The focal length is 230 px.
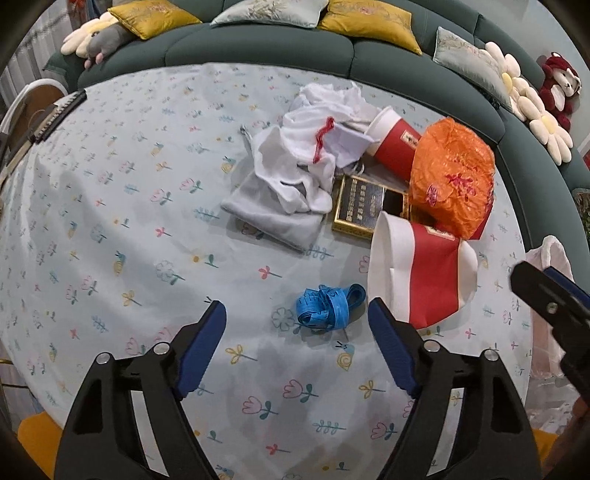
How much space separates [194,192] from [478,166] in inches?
10.80

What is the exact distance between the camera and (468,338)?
0.497 feet

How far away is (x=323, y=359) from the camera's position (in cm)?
14.0

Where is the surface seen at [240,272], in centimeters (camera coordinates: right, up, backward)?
(-4.0, -2.4, -16.2)

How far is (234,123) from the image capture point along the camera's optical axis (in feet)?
0.763

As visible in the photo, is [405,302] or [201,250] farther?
[201,250]

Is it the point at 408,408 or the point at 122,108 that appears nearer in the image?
the point at 408,408

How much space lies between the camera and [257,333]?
0.473 ft

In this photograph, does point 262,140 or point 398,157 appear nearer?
point 262,140

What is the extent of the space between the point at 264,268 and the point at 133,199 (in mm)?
148

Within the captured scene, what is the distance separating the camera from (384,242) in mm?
146

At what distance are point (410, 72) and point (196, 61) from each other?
75.2cm

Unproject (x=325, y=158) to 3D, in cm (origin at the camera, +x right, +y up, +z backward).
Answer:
(2.4, 6.7, -17.7)

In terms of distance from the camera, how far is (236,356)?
135 mm

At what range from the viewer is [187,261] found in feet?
0.525

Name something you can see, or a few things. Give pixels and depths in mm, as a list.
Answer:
- grey cloth (273,217): 171 mm
- flowered tablecloth (110,221): 164 mm
- crumpled blue tape (326,307): 134 mm
- gold-edged dark box (363,207): 184 mm

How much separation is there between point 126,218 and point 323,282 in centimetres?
18.5

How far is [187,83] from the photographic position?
0.275 meters
